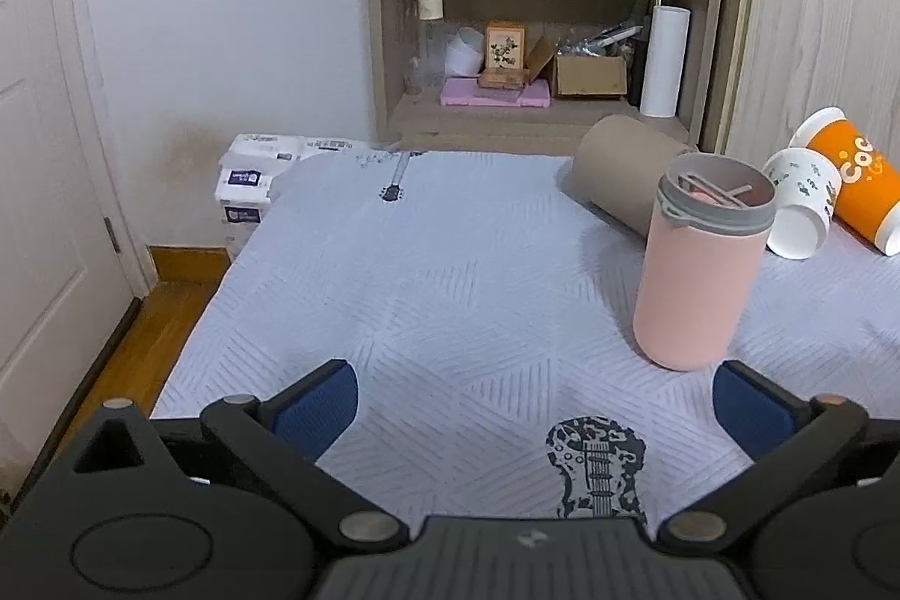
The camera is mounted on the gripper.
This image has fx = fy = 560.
**Is the pink cup seen at (715, 207) too wide to fit in the gripper, which opens to 6 inches? Answer yes or no.**
no

**Going by the photo, to move the orange cup seen at (880, 207) to where the pink cup seen at (715, 207) is, would you go right or left?**
left

**to bring the white paper cup seen at (806, 179) to the pink cup seen at (715, 207), closer to camera or farther from camera?**
closer

**With the pink cup seen at (715, 207) as the destination, does the orange cup seen at (880, 207) travel closer to the camera or farther from the camera?**
closer

